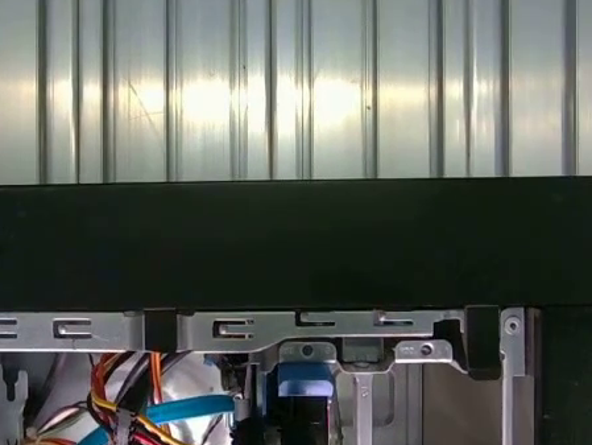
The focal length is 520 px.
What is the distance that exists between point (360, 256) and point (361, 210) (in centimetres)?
1.3

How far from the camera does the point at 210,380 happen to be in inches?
12.07

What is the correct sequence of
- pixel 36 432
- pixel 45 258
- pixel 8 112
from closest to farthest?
pixel 45 258 → pixel 36 432 → pixel 8 112

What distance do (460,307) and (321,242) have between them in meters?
0.044

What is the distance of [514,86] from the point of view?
333mm

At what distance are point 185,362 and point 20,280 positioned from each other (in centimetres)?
17.9

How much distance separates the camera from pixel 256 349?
0.492 feet

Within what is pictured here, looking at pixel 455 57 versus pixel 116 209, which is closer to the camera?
pixel 116 209

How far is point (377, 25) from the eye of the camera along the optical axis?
32.9 cm

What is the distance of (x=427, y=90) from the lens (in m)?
0.330

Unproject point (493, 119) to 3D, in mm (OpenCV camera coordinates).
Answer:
(120, -62, 332)

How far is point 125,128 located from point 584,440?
0.276 metres

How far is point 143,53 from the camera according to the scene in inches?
12.52

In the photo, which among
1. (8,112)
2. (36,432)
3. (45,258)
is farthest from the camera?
(8,112)

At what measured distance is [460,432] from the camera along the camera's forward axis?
252 millimetres

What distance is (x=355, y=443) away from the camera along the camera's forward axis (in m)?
0.166

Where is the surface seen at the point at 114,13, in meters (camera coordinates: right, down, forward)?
(-0.113, -0.129, 0.317)

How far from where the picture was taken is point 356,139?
1.070ft

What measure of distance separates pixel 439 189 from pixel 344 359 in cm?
5.8

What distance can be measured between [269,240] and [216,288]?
0.020m

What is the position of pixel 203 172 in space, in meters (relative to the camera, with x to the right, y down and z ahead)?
(-0.057, -0.031, 0.318)

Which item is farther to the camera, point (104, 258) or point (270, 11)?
point (270, 11)

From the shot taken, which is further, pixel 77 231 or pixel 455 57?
pixel 455 57
